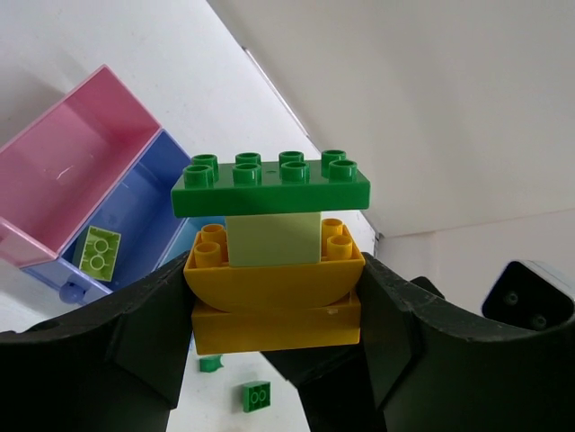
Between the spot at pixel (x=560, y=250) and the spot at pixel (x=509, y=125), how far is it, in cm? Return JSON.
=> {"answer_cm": 32.2}
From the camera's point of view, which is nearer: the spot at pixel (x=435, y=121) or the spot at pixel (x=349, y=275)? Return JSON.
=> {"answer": "spot at pixel (x=349, y=275)"}
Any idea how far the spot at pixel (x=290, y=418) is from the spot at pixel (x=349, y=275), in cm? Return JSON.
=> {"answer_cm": 51.6}
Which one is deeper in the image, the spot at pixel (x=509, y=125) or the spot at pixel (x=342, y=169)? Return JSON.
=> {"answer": "spot at pixel (x=509, y=125)"}
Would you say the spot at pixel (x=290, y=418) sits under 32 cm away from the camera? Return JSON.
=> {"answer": false}
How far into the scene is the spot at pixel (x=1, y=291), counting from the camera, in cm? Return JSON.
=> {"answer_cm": 28.4}
